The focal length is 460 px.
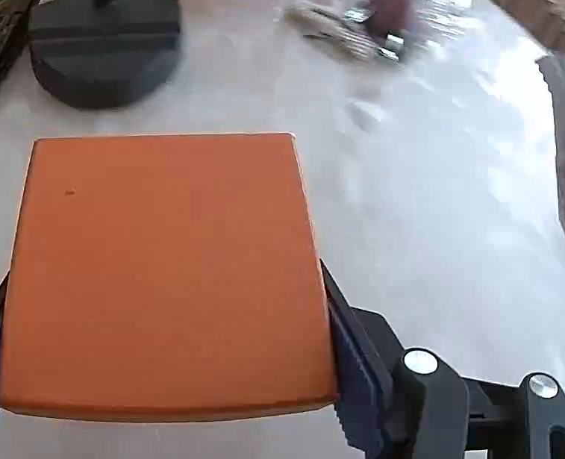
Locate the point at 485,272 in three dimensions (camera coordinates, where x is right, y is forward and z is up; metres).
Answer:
(0.105, 0.219, -0.024)

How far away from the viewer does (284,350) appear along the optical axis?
3.54 inches

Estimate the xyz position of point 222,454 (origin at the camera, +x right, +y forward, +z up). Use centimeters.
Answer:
(-1.7, 14.7, -8.0)

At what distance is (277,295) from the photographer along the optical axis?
95mm

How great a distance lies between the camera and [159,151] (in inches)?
4.21

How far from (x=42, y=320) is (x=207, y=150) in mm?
56

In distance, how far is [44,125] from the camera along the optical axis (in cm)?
21.2

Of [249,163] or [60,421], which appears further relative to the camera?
[60,421]

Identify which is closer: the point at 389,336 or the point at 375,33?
the point at 389,336

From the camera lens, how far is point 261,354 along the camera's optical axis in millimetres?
88

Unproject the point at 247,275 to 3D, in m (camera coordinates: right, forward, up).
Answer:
(-0.007, 0.095, -0.010)

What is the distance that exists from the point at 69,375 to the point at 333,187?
0.563 ft

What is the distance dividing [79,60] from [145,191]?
16.5cm

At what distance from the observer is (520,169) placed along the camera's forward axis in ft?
0.897

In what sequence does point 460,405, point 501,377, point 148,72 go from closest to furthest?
1. point 460,405
2. point 501,377
3. point 148,72

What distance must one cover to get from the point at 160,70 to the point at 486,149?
8.27 inches

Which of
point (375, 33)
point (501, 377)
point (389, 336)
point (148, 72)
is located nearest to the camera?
point (389, 336)

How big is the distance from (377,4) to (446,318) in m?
0.226

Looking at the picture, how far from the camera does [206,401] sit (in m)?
0.082

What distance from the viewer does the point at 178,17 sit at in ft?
0.849

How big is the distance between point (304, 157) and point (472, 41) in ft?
0.805

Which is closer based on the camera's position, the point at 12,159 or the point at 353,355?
the point at 353,355

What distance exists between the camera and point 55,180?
0.320 feet
